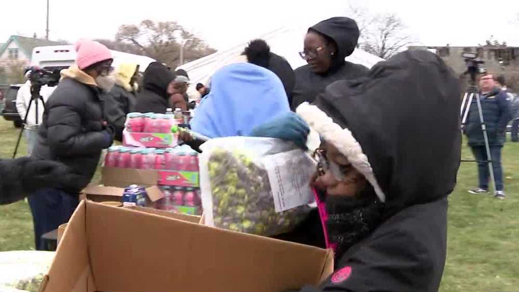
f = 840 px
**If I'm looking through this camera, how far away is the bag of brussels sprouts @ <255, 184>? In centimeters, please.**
About 315 centimetres.

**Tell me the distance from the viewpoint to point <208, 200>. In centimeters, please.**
About 319 centimetres.

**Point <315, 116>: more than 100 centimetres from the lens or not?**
Yes.

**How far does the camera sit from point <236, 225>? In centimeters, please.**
About 315 centimetres.

